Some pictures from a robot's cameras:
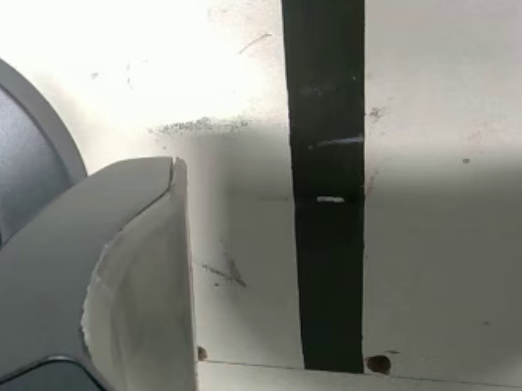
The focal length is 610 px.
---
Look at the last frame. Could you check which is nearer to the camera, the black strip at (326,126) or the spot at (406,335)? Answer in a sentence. Of the two, the black strip at (326,126) and the spot at (406,335), the one nearest the camera is the black strip at (326,126).
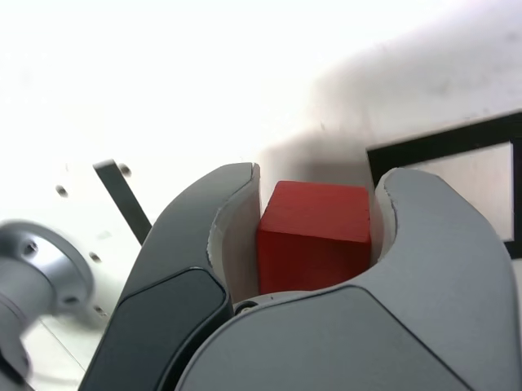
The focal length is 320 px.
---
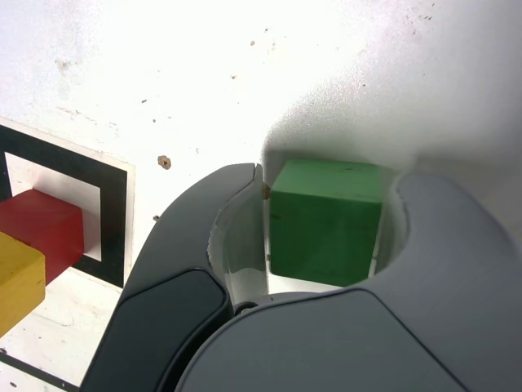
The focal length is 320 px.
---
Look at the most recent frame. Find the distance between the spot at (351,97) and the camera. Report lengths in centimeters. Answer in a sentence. The camera's distance to the spot at (351,97) comes out to 13.2 cm.
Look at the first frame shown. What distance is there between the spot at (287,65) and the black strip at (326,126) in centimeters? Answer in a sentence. In the real scene, the spot at (287,65) and the black strip at (326,126) are separated by 2.0 cm, point to point.
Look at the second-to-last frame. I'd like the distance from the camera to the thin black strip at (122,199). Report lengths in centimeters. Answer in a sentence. The thin black strip at (122,199) sits 24.8 cm from the camera.
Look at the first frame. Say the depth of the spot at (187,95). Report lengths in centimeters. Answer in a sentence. The distance from the camera to the spot at (187,95) is 17.1 cm.
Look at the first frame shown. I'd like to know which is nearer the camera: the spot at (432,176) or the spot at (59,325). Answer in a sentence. Of the two, the spot at (432,176) and the spot at (59,325), the one nearest the camera is the spot at (59,325).
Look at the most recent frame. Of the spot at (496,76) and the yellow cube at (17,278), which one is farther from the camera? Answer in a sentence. Checking the yellow cube at (17,278) against the spot at (496,76), the farther from the camera turns out to be the yellow cube at (17,278).
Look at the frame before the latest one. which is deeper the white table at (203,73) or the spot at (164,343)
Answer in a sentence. Depth comparison of the white table at (203,73) and the spot at (164,343): the farther is the white table at (203,73).
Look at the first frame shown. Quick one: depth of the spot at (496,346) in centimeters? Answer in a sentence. The camera sees the spot at (496,346) at a depth of 19.9 cm.
